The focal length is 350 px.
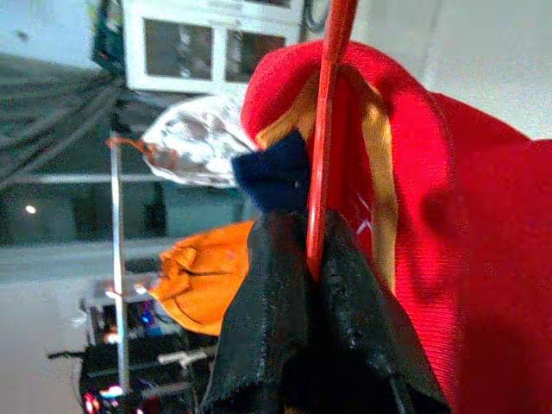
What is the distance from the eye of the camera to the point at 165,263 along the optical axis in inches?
38.78

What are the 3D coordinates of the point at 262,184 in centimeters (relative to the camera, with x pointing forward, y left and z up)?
(12.1, 0.4, 0.7)

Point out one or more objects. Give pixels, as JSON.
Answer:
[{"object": "thin red hanger", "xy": [329, 103]}]

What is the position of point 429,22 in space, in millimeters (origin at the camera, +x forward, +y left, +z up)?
(967, -432, 507)

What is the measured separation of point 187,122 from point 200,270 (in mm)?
396

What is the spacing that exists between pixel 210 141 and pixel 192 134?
0.048 meters

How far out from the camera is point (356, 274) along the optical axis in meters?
0.067

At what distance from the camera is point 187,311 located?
865mm

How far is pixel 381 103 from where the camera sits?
116 millimetres

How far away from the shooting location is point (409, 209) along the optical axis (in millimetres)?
112

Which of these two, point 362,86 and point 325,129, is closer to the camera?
point 325,129

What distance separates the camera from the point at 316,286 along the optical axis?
0.070 meters

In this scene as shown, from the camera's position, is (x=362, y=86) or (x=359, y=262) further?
(x=362, y=86)

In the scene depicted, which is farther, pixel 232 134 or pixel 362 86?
pixel 232 134

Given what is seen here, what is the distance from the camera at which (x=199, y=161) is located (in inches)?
37.65

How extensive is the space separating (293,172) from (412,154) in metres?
0.039

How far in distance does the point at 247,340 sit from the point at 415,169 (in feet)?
0.264

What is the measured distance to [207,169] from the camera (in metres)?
0.976
